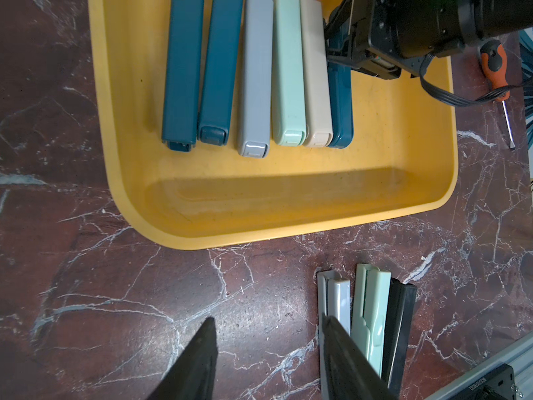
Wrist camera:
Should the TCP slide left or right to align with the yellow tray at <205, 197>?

That's left.

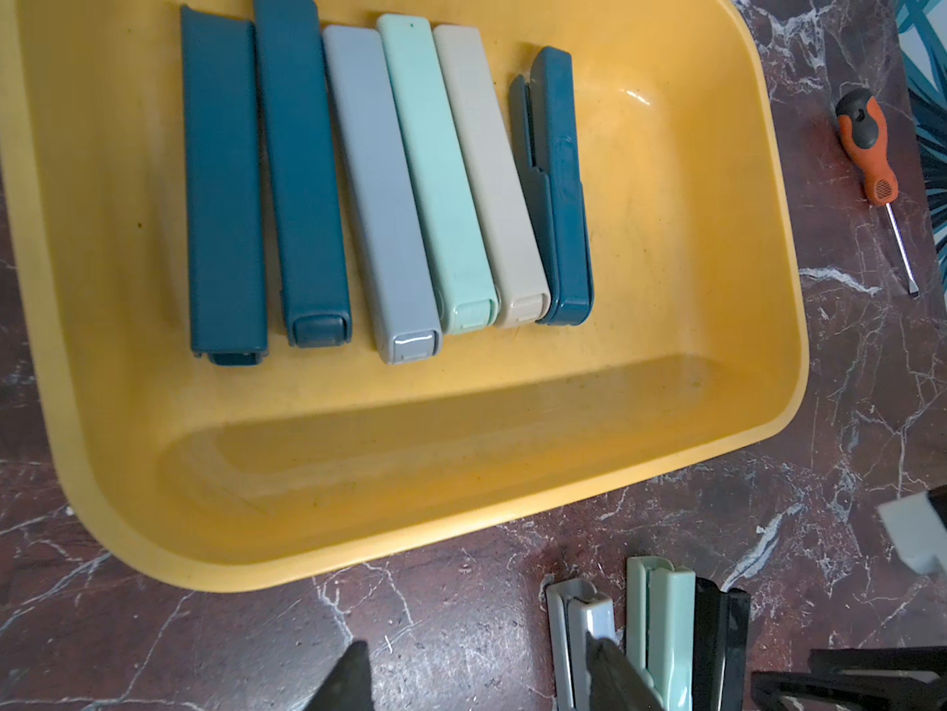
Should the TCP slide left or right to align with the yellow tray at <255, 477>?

That's left.

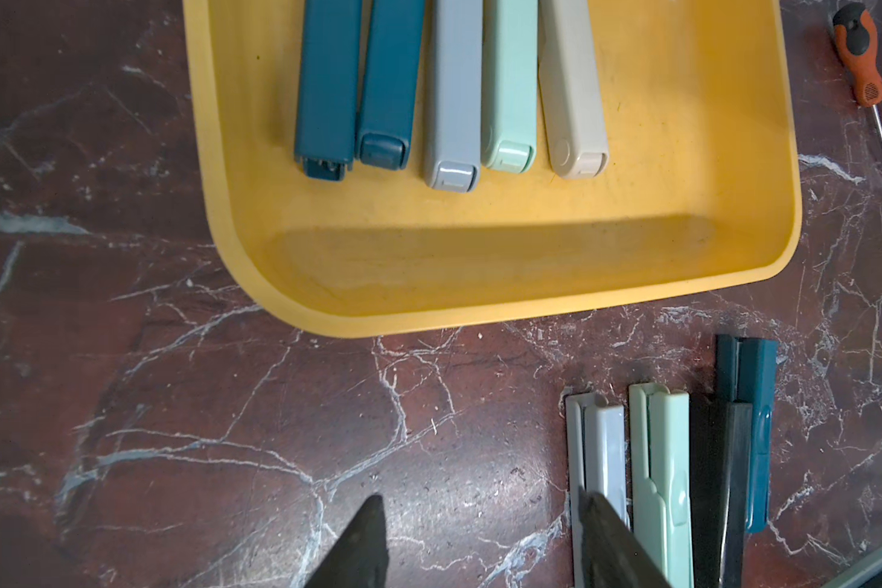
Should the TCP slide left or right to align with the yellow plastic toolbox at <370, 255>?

That's left.

